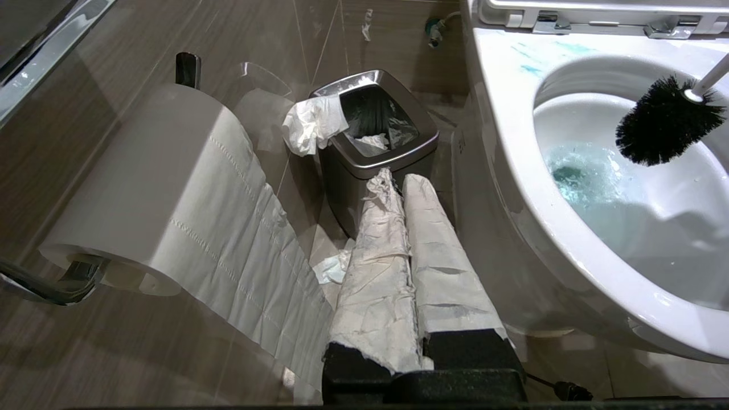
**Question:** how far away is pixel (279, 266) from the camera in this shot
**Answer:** From the lens, pixel (279, 266) is about 31.5 cm away.

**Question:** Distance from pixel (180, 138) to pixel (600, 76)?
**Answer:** The Euclidean distance from pixel (600, 76) to pixel (180, 138) measures 60.4 cm.

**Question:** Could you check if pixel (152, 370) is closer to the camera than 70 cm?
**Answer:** Yes.

